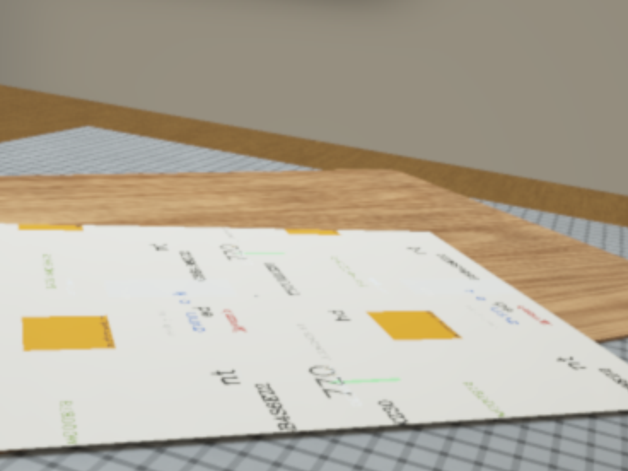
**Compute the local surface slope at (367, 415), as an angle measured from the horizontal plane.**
0 deg

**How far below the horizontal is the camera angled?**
16 deg

